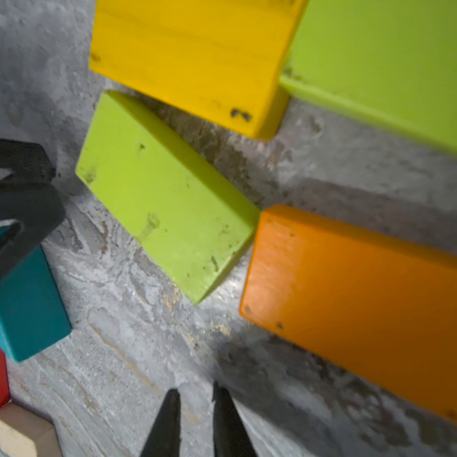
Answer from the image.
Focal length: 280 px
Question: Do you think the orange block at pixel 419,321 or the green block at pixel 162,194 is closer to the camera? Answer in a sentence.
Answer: Measured from the camera, the closer of the orange block at pixel 419,321 and the green block at pixel 162,194 is the orange block.

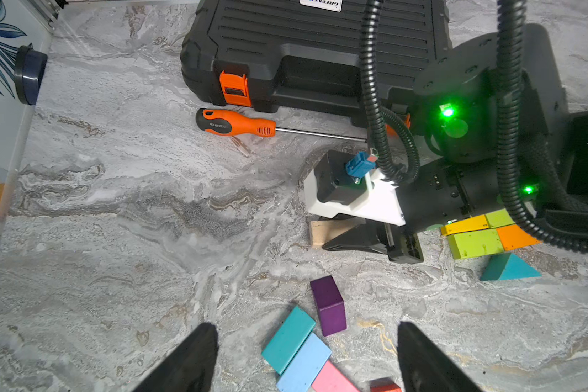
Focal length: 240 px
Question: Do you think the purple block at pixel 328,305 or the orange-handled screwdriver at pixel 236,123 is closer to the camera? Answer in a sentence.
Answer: Measured from the camera, the closer of the purple block at pixel 328,305 and the orange-handled screwdriver at pixel 236,123 is the purple block.

